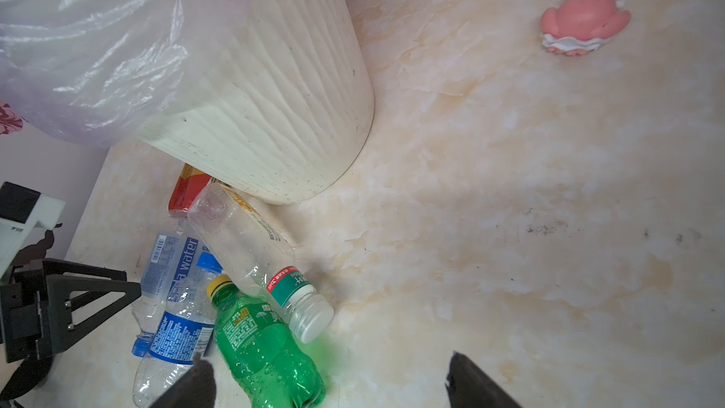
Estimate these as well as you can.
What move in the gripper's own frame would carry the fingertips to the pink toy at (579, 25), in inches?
right 8.3 inches, then up 4.9 inches, then forward 8.4 inches

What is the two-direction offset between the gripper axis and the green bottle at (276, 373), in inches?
left 1.9 inches, then down 4.8 inches

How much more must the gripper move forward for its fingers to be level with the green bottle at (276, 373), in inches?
3.5 inches

